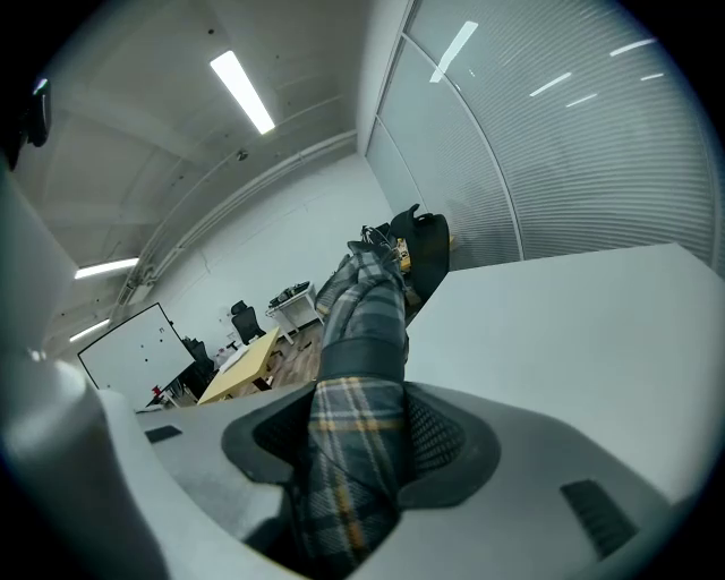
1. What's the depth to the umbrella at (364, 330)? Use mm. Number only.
88
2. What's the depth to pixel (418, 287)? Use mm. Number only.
1114
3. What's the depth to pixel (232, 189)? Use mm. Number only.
2348
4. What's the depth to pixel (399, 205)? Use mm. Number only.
2326
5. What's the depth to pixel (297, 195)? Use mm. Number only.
2658
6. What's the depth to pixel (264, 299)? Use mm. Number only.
3003
